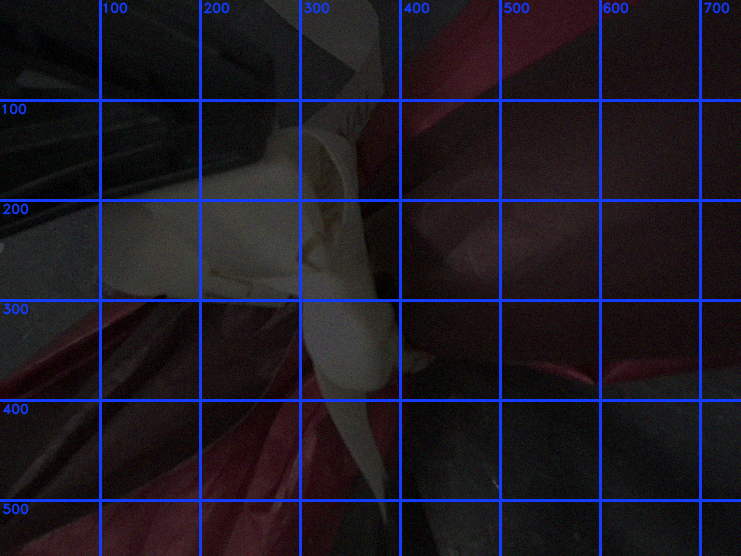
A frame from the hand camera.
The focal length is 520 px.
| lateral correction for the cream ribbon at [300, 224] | 1.2 cm to the left |
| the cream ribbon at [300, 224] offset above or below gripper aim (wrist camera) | 5.0 cm up |
